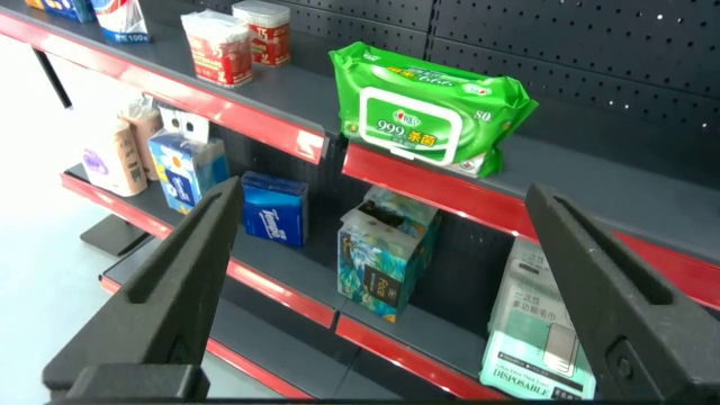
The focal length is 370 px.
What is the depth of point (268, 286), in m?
0.807
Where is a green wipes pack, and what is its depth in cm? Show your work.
Position in the image: (433, 107)
Edge pixels: (337, 91), (514, 132)
Size in pixels = √((514 − 337)² + (132 − 91)²) = 182 px
True size ≈ 19.4 cm
Depth = focal length × true size ÷ size in pixels = 370 × 19.4 ÷ 182 = 39.4 cm
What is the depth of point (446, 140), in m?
0.386
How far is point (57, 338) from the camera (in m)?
1.603
